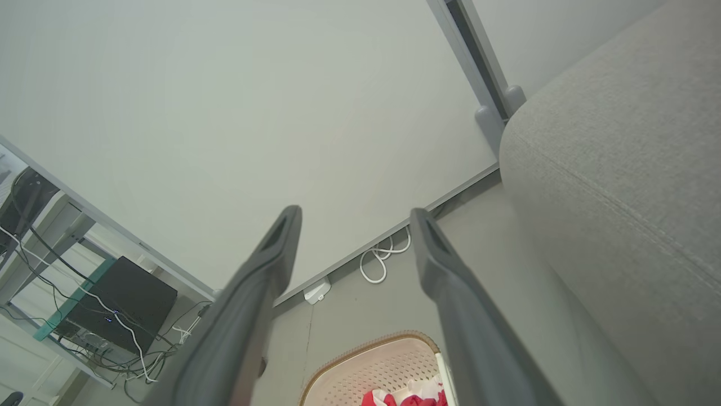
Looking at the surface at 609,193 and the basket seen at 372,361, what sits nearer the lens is the surface at 609,193.
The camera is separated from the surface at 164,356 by 134.8 cm.
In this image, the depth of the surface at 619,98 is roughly 25.3 cm.
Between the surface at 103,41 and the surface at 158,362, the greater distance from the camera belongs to the surface at 158,362.
